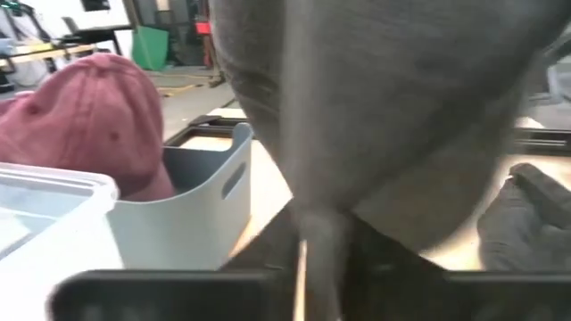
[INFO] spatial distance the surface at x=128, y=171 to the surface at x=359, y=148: 11 in
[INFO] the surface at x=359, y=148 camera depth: 4 in
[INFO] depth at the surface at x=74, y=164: 10 in
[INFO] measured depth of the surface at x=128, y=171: 12 in
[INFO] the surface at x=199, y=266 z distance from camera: 12 in
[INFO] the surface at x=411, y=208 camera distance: 4 in
